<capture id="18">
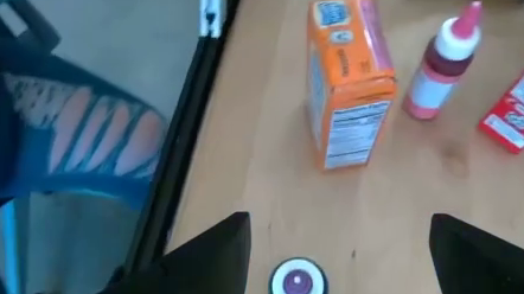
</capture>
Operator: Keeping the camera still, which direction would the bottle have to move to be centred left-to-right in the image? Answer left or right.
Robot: left
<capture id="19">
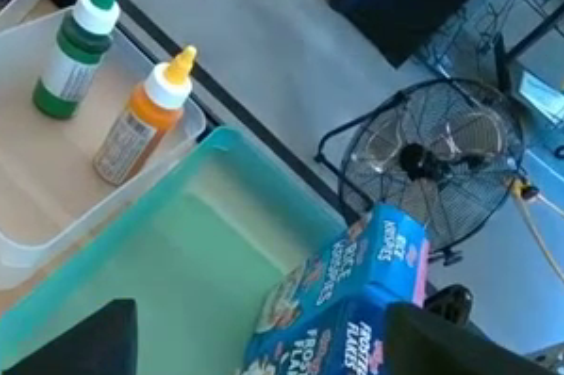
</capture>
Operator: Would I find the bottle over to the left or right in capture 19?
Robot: left
